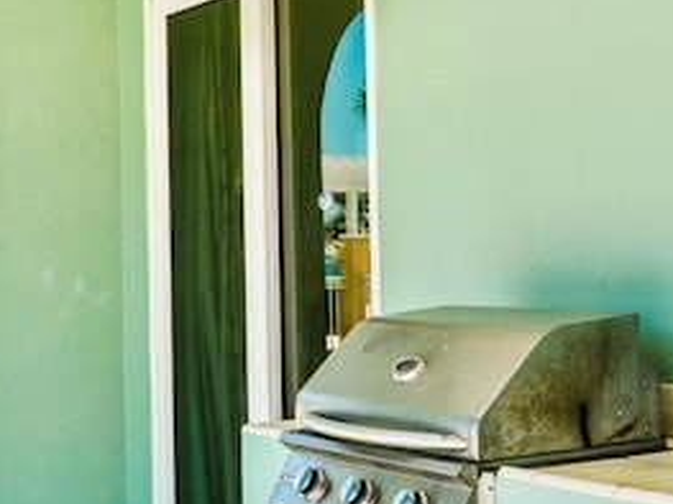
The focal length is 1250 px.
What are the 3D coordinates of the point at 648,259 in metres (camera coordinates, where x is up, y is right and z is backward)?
(-0.02, 0.71, -2.88)

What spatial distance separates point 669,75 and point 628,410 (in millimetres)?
766

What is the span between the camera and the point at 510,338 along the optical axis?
2536 mm

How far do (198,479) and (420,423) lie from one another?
8.10 ft

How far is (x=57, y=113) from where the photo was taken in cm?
496

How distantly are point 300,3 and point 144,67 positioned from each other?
97cm

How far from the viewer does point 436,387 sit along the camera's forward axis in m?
2.54

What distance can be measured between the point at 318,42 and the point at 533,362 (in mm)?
1995

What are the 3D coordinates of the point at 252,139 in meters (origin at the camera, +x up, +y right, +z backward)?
(0.40, -0.30, -4.47)

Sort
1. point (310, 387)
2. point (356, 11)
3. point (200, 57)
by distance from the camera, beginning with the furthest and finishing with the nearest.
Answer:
point (200, 57) > point (356, 11) > point (310, 387)

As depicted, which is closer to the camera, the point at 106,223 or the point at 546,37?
the point at 546,37

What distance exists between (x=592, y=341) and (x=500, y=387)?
271 mm

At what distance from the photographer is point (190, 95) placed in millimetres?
4816

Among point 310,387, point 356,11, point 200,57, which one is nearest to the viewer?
point 310,387

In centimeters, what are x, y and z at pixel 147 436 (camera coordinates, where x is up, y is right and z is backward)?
(-73, -76, -499)

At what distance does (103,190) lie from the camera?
5078 mm

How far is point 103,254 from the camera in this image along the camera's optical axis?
5.07 meters

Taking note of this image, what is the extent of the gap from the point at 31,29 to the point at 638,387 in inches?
123

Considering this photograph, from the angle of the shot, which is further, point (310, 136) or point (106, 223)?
point (106, 223)

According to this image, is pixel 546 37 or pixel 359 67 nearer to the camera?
pixel 546 37

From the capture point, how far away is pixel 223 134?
4.65 metres

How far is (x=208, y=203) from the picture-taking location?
15.5ft

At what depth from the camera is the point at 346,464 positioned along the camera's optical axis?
266 centimetres
